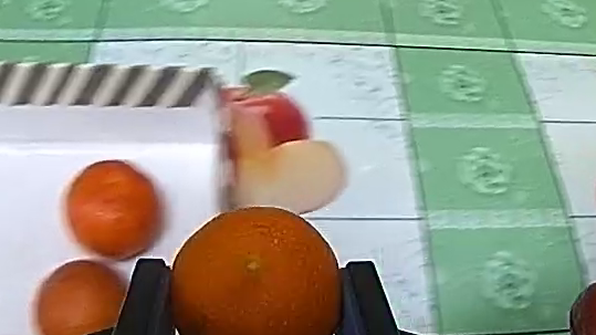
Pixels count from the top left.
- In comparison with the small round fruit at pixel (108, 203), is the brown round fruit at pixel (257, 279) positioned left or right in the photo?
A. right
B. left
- A.
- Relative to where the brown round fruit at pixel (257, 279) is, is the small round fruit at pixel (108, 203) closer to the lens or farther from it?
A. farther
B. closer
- A.
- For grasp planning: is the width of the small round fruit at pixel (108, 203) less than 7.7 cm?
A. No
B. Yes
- B.
